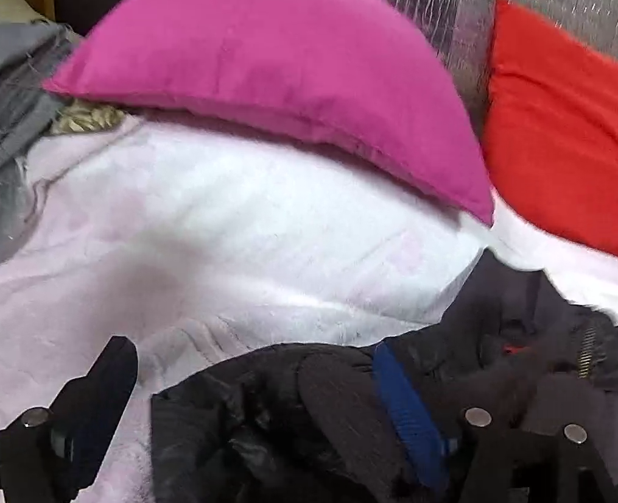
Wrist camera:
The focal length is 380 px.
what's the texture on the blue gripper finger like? ridged, with fine parallel lines
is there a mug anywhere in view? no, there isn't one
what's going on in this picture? a robot gripper is held over a dark jacket lying on a pale sheet, with a pink cushion and a red one behind it.
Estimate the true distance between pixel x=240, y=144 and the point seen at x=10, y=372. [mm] 259 millimeters
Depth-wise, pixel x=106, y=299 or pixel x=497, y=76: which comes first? Pixel x=106, y=299
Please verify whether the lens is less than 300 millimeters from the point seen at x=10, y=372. Yes
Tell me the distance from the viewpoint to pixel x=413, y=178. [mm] 274 millimeters
